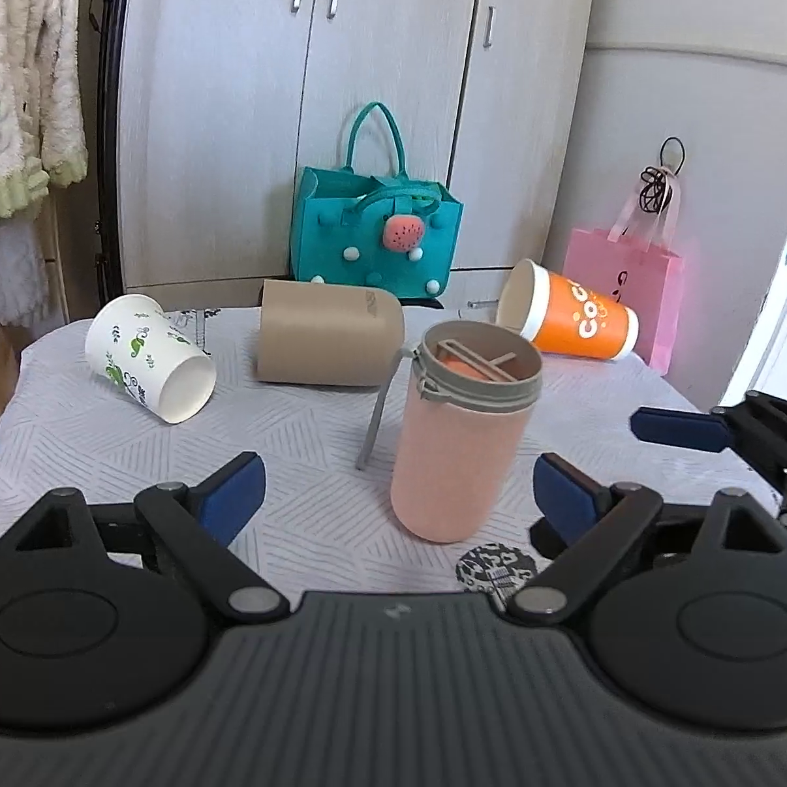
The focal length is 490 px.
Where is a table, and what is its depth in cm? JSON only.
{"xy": [292, 453], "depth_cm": 29.6}
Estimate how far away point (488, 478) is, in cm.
22.4
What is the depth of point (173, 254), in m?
0.88
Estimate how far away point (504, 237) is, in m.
1.20
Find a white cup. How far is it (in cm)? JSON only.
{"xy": [151, 361], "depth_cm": 27.8}
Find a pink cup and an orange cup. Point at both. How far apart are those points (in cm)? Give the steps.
Pink cup: at (458, 446), depth ≈ 21.2 cm
Orange cup: at (575, 325), depth ≈ 43.7 cm
Gap across the image ≈ 15.6 cm
Depth gap = 43.7 − 21.2 = 22.5 cm
Distance = √(gap across the image² + depth gap²) = √(15.6² + 22.5²) = 27.4 cm
